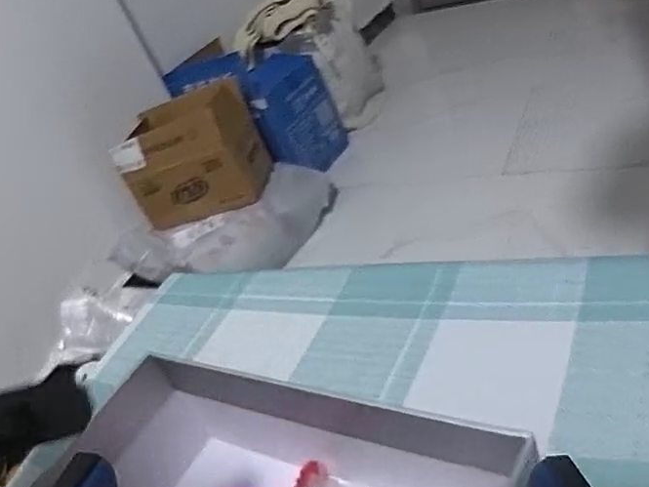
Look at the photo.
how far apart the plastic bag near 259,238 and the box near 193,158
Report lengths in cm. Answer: The plastic bag near 259,238 and the box near 193,158 are 20.8 centimeters apart.
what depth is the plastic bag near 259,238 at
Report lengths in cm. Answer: The plastic bag near 259,238 appears at a camera distance of 115.6 centimeters.
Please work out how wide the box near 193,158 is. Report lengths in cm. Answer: In reality, the box near 193,158 is 29.1 centimeters wide.
